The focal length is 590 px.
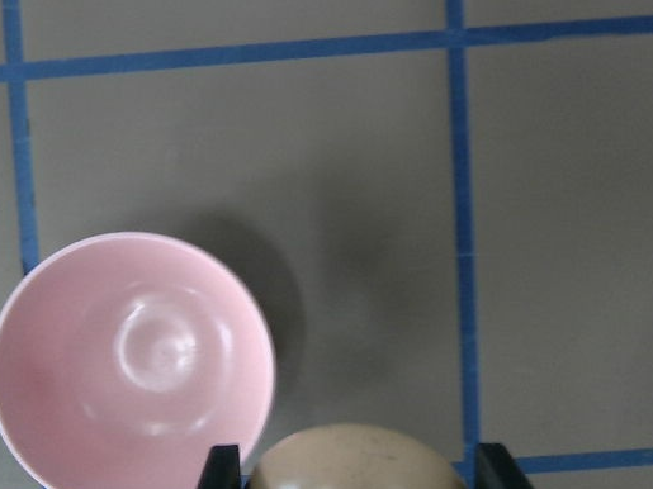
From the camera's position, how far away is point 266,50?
12.24 inches

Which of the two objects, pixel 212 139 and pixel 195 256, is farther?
pixel 212 139

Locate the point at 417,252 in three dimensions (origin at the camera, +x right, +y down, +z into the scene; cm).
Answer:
(4.9, 0.4, 31.7)

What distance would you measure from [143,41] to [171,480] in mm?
225

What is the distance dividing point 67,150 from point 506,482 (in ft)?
0.90

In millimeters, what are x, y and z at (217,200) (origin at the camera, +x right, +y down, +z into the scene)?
(-58, -23, 314)

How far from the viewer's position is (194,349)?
31.1 centimetres

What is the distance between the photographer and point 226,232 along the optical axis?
315mm

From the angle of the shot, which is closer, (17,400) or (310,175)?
(17,400)

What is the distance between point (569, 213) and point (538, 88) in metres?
0.07

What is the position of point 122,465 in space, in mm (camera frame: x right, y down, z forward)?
(-100, 108, 282)

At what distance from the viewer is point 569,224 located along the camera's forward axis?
31.7cm

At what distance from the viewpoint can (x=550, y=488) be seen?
325mm

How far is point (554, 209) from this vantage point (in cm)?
31.7

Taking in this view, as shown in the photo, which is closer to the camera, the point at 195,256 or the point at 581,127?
the point at 195,256

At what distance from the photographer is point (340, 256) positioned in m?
0.32

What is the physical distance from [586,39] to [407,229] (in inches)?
5.34

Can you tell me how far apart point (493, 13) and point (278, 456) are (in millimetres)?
260

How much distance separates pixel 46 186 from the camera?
313 millimetres

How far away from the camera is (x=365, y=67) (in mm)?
312

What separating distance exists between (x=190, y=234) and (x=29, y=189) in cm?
9.0
